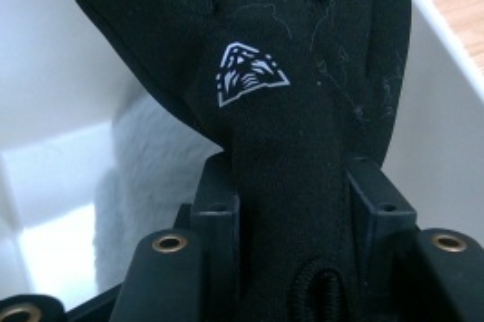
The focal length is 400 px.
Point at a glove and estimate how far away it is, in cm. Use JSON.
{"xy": [283, 154], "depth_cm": 9.0}
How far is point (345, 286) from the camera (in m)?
0.08
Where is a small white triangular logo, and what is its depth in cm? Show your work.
Location: (251, 73)
Opposite edges: (215, 78), (272, 60)
Apparent size = √((272 − 215)² + (78 − 60)²) = 60 px
Actual size ≈ 1.5 cm
Distance = focal length × actual size / apparent size = 400 × 1.5 / 60 = 10.0 cm
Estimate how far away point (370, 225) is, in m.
0.08
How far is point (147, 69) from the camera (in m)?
0.12
